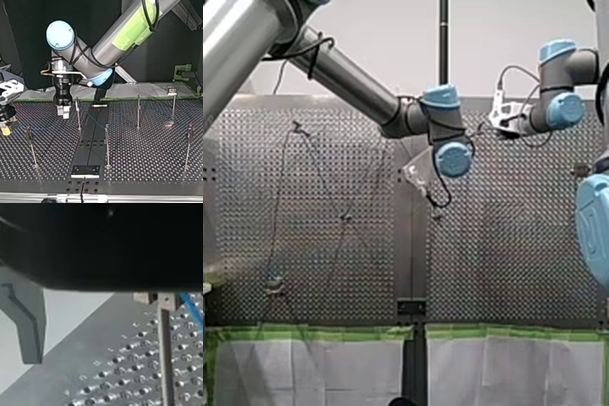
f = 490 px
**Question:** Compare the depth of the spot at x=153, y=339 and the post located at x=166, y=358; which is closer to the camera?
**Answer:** The post located at x=166, y=358

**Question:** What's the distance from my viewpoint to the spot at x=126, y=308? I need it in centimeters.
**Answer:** 47.7 cm

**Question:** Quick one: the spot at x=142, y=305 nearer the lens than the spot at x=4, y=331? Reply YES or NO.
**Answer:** YES

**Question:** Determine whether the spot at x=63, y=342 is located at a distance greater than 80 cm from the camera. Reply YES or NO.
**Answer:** NO

